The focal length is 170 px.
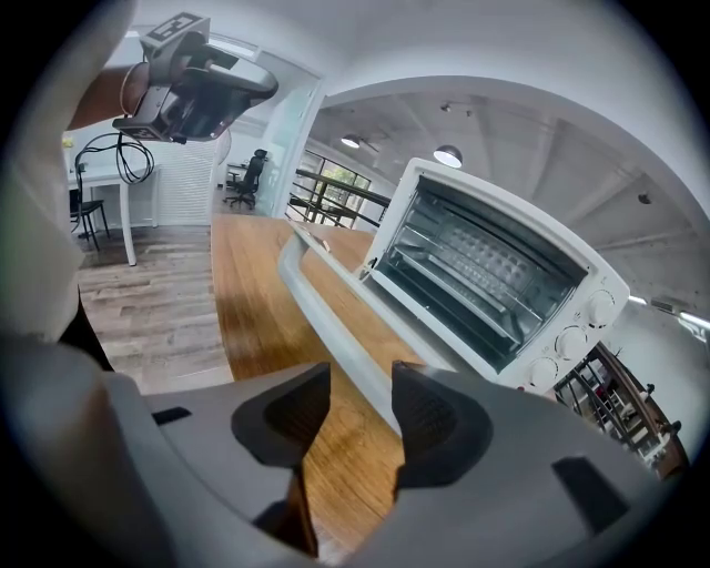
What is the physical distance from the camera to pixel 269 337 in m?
0.172

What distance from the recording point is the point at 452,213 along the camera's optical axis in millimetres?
423

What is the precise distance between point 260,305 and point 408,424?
8.25 inches

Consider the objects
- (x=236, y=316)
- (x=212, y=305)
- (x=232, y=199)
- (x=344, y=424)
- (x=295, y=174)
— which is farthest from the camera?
(x=232, y=199)

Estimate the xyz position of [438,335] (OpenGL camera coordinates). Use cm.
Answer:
(14.1, -9.6, -27.4)

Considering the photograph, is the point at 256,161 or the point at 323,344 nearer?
the point at 323,344

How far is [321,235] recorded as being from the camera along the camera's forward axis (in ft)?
1.724

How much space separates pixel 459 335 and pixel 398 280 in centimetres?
17.5

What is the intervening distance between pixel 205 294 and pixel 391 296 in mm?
1303

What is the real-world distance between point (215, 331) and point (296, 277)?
3.437 ft

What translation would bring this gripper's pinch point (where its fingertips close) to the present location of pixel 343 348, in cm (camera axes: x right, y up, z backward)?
(-0.6, -0.2, -2.4)

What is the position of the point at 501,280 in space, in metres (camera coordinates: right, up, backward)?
(0.388, 0.004, -0.375)

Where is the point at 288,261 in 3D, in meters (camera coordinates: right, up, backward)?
(-0.072, 0.021, -0.163)

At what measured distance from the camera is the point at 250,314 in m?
0.184

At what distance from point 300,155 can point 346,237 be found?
2.298 m

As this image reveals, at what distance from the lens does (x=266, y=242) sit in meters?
0.347

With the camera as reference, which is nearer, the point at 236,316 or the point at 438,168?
the point at 236,316

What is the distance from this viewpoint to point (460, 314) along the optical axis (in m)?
0.310

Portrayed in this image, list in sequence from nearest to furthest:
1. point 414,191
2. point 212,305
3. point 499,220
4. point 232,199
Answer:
point 499,220 → point 414,191 → point 212,305 → point 232,199

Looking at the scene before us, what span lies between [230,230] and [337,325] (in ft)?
1.229

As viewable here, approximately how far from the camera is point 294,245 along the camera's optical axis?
0.162 meters

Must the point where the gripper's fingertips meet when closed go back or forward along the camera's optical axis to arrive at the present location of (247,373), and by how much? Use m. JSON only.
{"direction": "forward", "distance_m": 0.024}

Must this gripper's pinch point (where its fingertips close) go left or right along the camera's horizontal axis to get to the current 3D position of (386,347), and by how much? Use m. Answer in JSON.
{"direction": "right", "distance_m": 0.047}

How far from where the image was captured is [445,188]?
0.833 feet

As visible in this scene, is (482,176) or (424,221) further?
(482,176)

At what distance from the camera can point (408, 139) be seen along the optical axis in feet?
12.243

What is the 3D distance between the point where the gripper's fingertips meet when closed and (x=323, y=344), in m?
0.099
